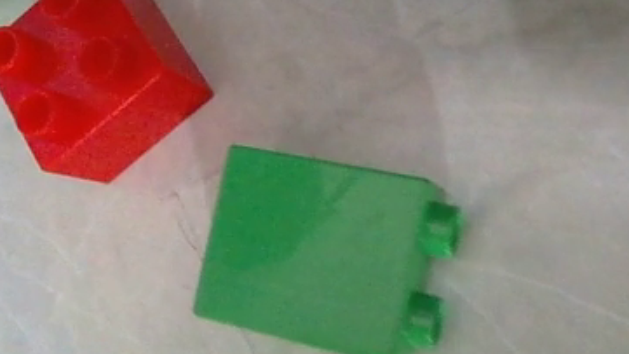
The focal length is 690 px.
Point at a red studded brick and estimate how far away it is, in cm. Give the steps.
Position in the image: (94, 91)
Opposite edges: (33, 6), (150, 147)
Size in pixels = √((150 - 33)² + (147 - 6)²) = 183 px
Actual size ≈ 3.5 cm
Depth = focal length · actual size / size in pixels = 690 · 3.5 / 183 = 13.2 cm
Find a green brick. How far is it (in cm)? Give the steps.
Position in the image: (316, 246)
Opposite edges: (211, 232), (430, 276)
Size in pixels = √((430 - 211)² + (276 - 232)²) = 223 px
Actual size ≈ 4.0 cm
Depth = focal length · actual size / size in pixels = 690 · 4.0 / 223 = 12.4 cm
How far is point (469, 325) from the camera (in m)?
0.124
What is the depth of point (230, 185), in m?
0.123
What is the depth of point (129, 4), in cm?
13.5
